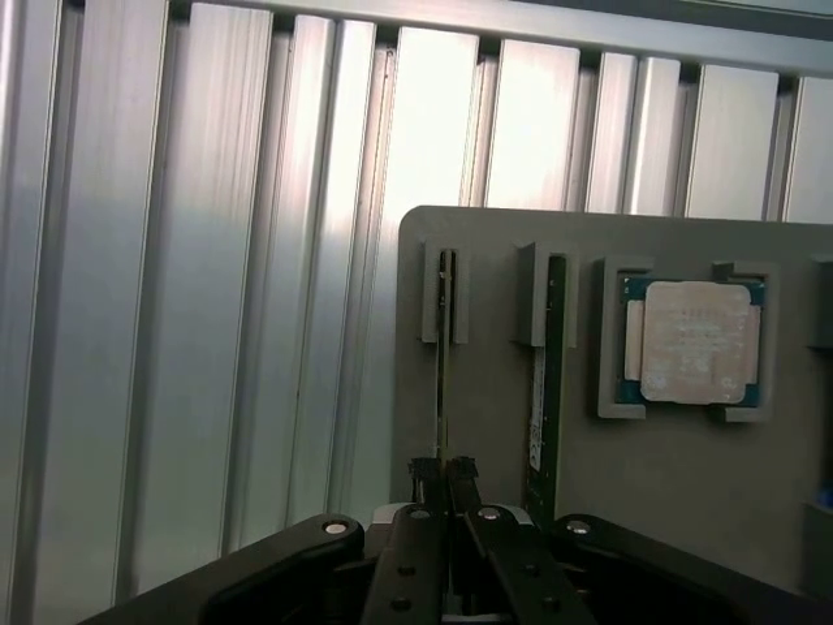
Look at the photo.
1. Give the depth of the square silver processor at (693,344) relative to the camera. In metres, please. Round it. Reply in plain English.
Looking through the camera, the square silver processor at (693,344) is about 0.18 metres away.
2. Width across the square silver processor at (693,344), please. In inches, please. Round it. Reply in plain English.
The estimated width of the square silver processor at (693,344) is 2 inches.
